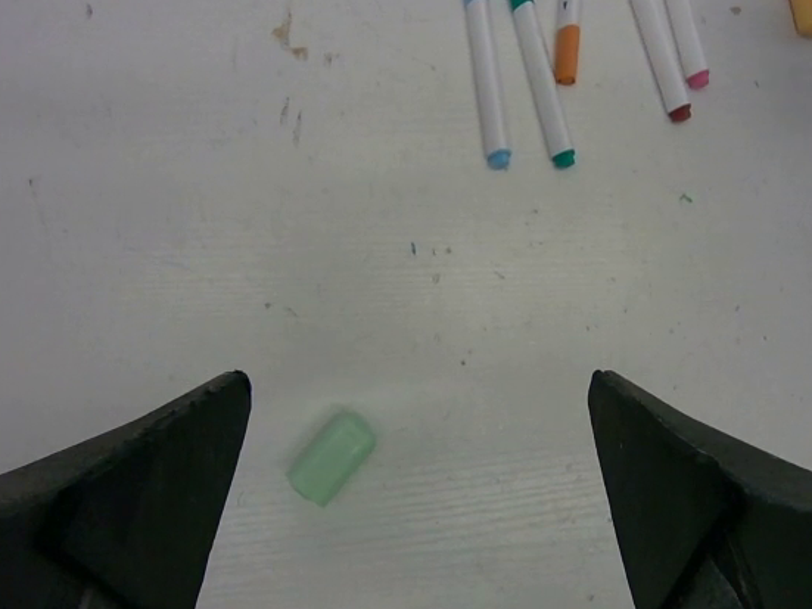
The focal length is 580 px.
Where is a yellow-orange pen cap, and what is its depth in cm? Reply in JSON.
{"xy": [569, 36], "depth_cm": 31.7}
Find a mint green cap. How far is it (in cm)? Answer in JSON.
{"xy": [347, 441], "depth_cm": 26.8}
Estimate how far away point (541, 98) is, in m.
0.31
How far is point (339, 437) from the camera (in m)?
0.27
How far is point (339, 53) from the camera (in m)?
0.30
